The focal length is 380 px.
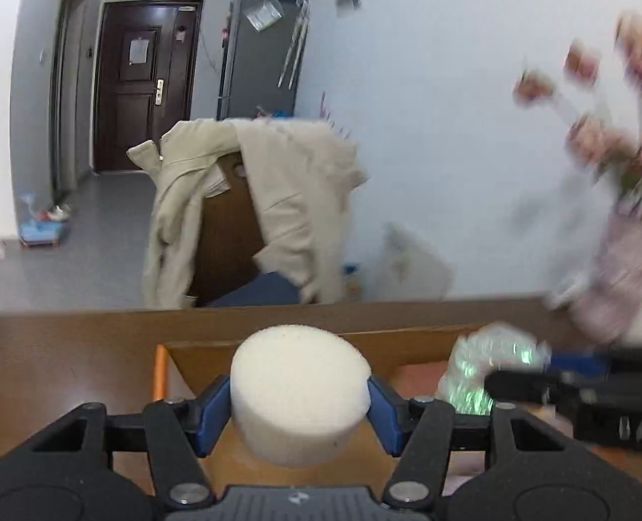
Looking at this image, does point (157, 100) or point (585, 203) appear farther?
point (157, 100)

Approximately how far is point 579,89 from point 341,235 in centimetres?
73.1

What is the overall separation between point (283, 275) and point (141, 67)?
396.4 centimetres

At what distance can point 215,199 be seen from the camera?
2.920 feet

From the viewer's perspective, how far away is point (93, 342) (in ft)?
1.136

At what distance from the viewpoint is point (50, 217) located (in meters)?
2.182

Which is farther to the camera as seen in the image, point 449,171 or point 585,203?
point 449,171

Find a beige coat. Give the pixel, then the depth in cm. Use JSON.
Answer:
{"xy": [287, 208], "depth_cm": 93.6}

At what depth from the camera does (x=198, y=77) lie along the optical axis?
12.430 feet

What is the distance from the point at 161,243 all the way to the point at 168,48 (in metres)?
3.843

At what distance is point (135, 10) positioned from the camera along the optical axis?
10.434 ft

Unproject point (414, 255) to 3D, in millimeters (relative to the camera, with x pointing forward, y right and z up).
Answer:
(1324, 334, 19)

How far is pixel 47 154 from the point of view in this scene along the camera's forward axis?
2403mm

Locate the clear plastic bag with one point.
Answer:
(483, 363)

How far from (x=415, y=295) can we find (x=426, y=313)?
31.77 inches

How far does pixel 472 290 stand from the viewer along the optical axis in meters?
1.049

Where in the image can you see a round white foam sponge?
(300, 389)

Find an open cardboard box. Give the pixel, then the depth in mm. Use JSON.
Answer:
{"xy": [202, 353], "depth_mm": 285}

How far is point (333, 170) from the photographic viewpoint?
94.2cm

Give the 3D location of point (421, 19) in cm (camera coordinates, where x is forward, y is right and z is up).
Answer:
(119.5, 39.3, 93.7)

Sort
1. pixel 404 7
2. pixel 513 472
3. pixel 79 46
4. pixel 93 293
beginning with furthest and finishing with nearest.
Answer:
pixel 79 46
pixel 93 293
pixel 404 7
pixel 513 472
